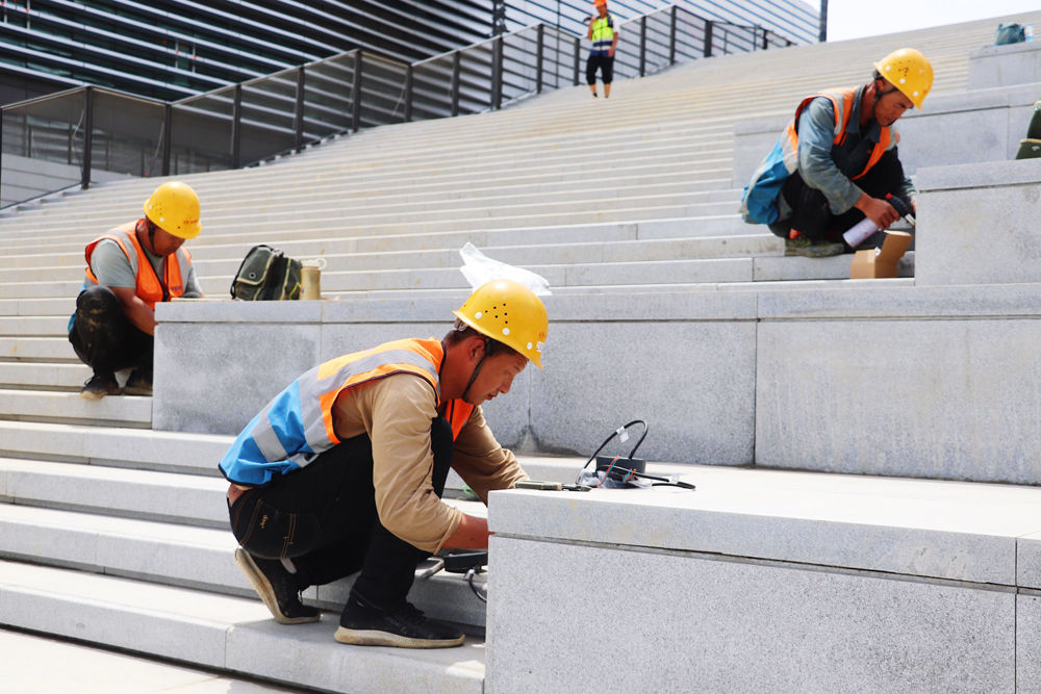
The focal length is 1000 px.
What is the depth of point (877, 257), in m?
5.125
